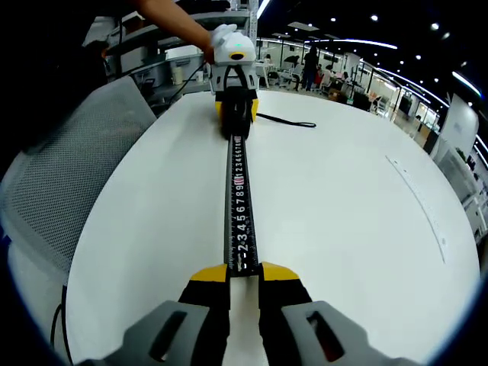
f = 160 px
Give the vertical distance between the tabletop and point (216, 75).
0.103 m
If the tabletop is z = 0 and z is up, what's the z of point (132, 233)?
0.000 m
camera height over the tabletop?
0.142 m
